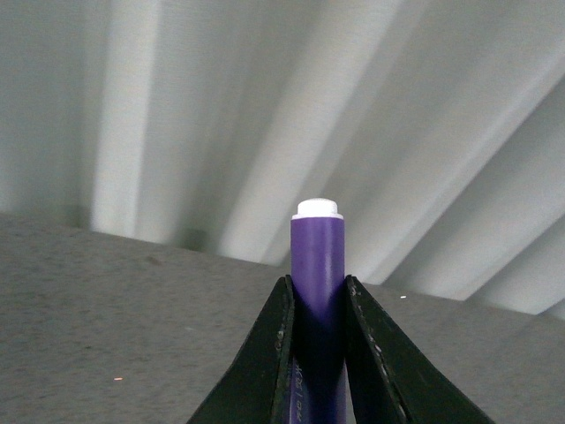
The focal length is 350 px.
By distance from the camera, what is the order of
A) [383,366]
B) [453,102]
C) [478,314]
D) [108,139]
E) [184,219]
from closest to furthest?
[383,366] < [108,139] < [453,102] < [184,219] < [478,314]

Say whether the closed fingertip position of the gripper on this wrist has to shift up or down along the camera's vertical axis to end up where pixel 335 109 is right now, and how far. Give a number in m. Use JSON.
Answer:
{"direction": "up", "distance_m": 0.113}

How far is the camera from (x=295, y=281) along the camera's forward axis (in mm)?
93

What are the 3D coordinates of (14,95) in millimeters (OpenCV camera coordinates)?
(-230, -104, 300)

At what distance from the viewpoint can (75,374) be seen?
0.866 ft

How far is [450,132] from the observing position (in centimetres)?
35.1

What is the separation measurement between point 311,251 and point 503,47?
12.77 inches

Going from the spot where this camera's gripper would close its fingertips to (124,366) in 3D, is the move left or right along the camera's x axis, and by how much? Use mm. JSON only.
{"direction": "left", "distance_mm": 136}

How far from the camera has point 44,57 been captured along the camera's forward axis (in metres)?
0.30

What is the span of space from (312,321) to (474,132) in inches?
12.81

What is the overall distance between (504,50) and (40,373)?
457mm

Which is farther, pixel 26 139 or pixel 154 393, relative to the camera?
pixel 26 139

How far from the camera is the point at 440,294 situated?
0.53m

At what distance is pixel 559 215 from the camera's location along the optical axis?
1.446ft

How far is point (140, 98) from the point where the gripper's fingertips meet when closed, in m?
0.24

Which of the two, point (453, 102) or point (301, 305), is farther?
point (453, 102)

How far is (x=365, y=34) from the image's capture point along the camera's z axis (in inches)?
10.22

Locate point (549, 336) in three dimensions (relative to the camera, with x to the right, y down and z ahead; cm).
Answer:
(44.0, 19.5, 57.4)

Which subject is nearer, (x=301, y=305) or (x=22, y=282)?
(x=301, y=305)

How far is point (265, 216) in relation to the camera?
383 millimetres

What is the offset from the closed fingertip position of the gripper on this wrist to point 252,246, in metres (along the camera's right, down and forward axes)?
(-0.043, 0.012, 0.312)

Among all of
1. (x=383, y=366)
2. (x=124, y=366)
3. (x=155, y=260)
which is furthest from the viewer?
(x=155, y=260)

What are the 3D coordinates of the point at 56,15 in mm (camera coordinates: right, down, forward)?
(-181, -161, 279)

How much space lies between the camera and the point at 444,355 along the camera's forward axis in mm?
441

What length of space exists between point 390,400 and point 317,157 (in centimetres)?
28.8

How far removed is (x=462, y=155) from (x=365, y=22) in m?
0.17
